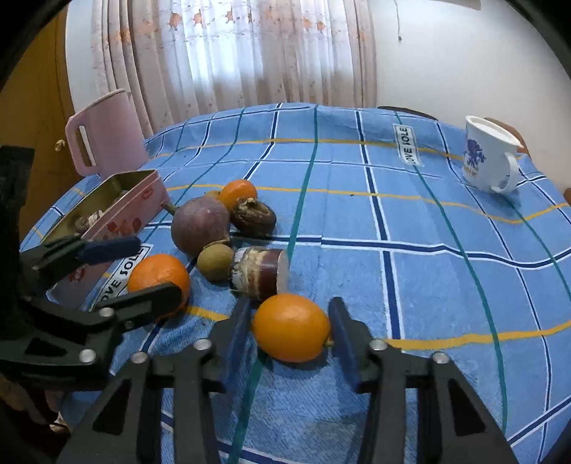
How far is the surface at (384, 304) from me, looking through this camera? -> approximately 12.6 cm
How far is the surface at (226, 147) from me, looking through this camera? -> approximately 37.1 cm
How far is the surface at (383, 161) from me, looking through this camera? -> approximately 28.1 cm
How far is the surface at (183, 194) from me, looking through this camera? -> approximately 26.0 cm
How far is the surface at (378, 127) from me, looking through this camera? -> approximately 30.8 cm
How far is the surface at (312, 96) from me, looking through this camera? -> approximately 140.3 cm
